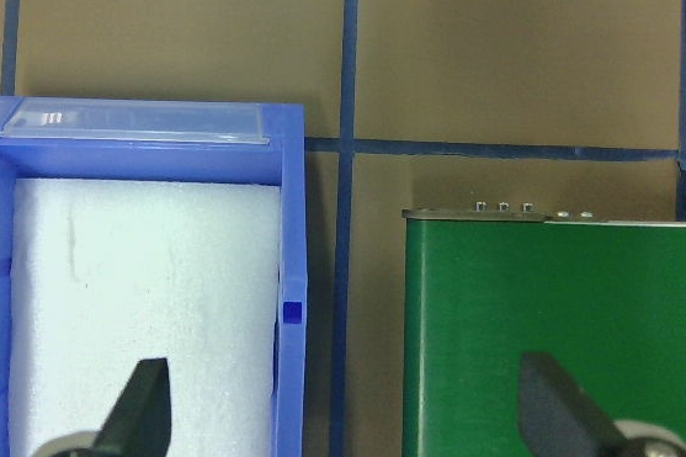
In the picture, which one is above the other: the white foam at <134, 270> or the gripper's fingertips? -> the white foam at <134, 270>
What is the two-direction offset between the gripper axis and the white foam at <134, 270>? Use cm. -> left by 11.8 centimeters, down by 3.4 centimeters
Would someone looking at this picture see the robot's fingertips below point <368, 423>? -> no
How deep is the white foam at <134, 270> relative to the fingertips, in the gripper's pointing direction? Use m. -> around 0.205 meters
